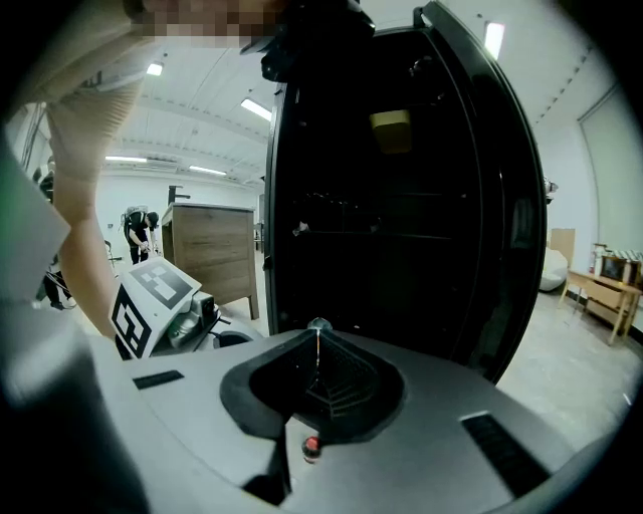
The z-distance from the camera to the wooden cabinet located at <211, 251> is 71.5 cm.
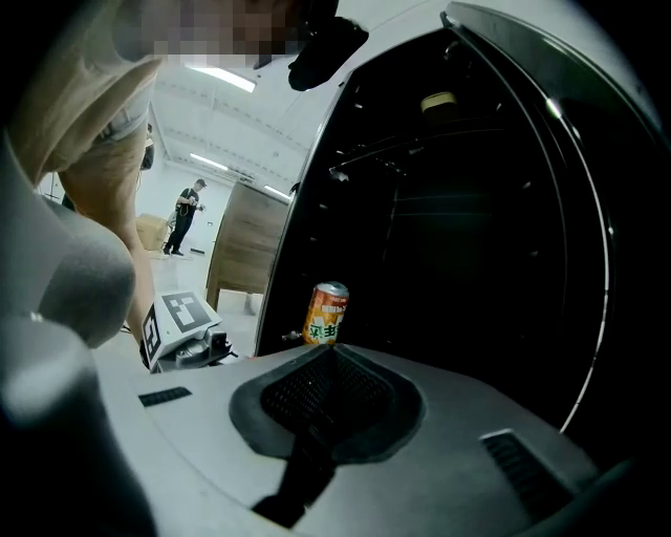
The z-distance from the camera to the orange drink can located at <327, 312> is 23.9 cm.
